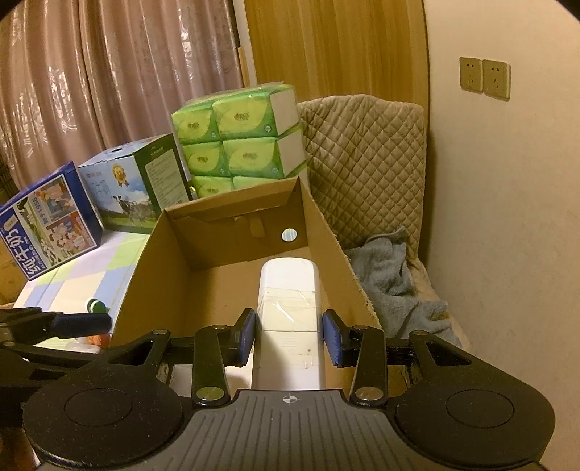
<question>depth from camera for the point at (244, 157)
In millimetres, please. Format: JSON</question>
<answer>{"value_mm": 503}</answer>
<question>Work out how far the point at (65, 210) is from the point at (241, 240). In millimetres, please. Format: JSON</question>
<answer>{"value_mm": 482}</answer>
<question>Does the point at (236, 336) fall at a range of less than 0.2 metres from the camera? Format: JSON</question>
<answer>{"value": true}</answer>
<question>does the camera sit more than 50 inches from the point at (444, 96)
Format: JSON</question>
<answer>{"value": false}</answer>
